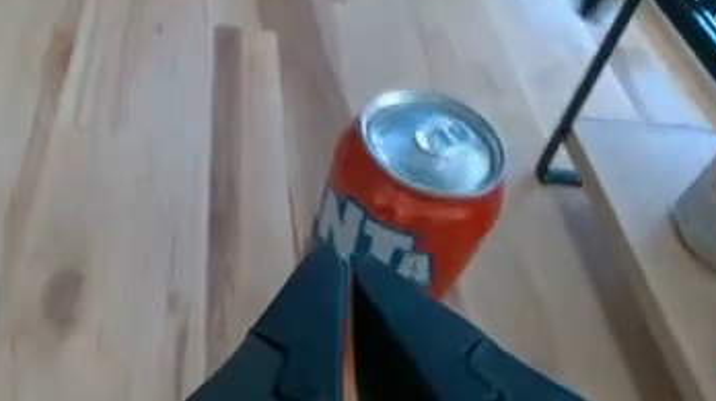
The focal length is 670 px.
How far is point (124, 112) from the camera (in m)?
0.393
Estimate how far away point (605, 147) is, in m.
0.379
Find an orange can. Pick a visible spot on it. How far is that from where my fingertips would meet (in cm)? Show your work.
Where the fingertips would meet: pixel (359, 279), depth ≈ 10.9 cm
Orange can: pixel (414, 192), depth ≈ 23.9 cm
Forward = object depth - fingertip depth = 23.9 - 10.9 = 13.0 cm
Right of the fingertips ≈ 3.2 cm
Down from the fingertips ≈ -0.9 cm
Total distance = √(forward² + right² + down²) = √(13.0² + 3.2² + (-0.9)²) = 13.4 cm
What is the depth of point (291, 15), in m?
0.492
